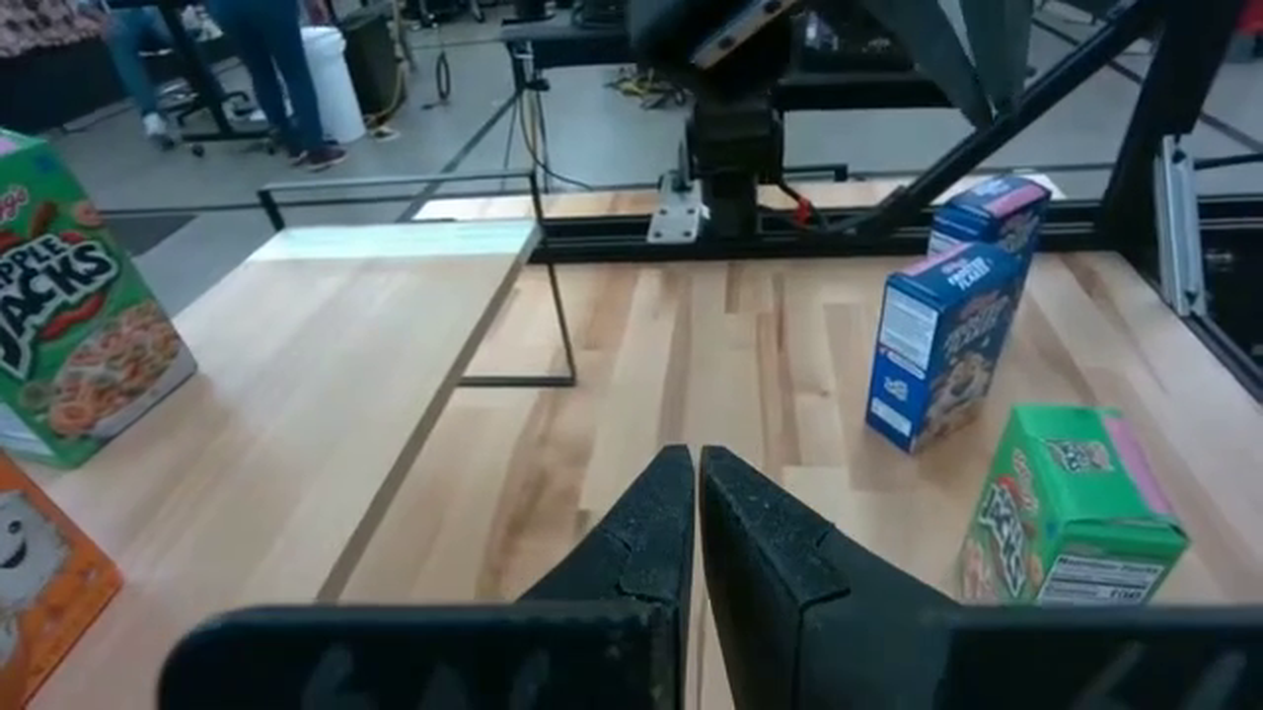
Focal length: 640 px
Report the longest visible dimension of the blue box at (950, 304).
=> 13.6 cm
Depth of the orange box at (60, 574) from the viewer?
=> 20.3 cm
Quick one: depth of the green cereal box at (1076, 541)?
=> 23.4 cm
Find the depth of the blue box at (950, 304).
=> 35.5 cm
